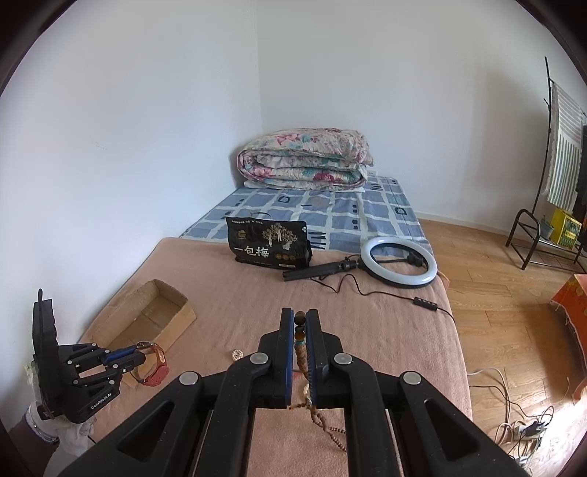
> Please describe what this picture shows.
Black gripper jaws hold a string of brown beads above a bed with a pinkish-beige cover, on which there are an open cardboard box, a dark printed pouch and a white ring-shaped object, while another gripper holds a reddish-brown loop at the left and folded floral bedding lies at the far end.
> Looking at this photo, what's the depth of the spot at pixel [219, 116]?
0.985 metres
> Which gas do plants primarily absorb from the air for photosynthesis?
Carbon dioxide
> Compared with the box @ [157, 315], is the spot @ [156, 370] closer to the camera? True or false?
true
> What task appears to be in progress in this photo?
Picking up and sorting beaded jewellery
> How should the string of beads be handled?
Grip it gently and lift it slowly so that the strand does not snag or snap.
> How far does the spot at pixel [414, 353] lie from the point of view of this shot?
0.397 metres
